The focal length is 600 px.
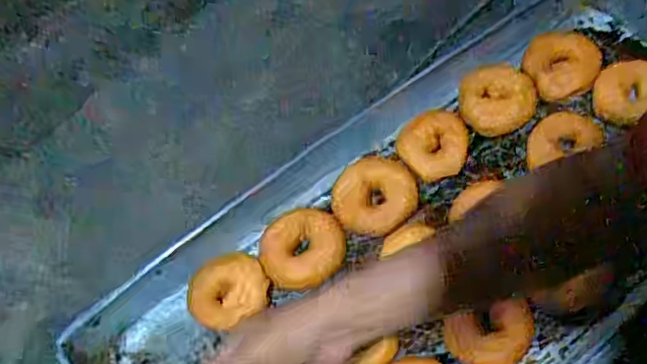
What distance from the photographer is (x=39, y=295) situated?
89.7 centimetres

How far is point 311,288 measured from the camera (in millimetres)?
720

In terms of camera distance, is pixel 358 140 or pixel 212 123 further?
pixel 358 140

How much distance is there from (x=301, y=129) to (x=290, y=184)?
84 mm

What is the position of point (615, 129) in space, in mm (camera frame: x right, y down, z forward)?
(374, -69, 729)

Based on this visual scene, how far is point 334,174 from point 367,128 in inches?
2.90

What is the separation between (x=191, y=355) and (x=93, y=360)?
106 mm

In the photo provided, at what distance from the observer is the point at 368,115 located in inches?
30.11

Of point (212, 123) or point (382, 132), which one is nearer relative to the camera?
point (212, 123)

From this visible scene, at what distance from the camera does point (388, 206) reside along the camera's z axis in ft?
2.430

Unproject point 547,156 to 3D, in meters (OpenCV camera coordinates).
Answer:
(0.284, -0.033, 0.734)

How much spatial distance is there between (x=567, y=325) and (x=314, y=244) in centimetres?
30.3

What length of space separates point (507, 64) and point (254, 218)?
38.5 cm

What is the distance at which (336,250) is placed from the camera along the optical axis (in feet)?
2.378

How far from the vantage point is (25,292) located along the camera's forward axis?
2.924ft

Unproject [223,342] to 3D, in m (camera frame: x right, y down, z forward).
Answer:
(-0.113, 0.187, 0.723)

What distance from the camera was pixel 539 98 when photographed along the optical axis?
758mm

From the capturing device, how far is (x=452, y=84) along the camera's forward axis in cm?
76.3

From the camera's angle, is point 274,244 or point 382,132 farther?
point 382,132

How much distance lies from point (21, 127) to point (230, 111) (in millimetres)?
218

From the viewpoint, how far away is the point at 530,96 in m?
0.760
